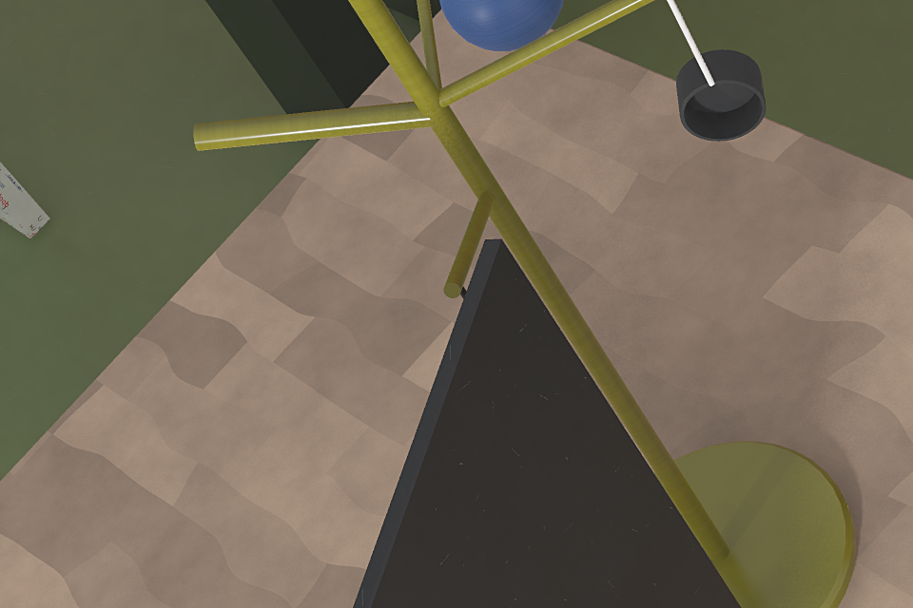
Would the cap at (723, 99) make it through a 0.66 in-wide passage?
no

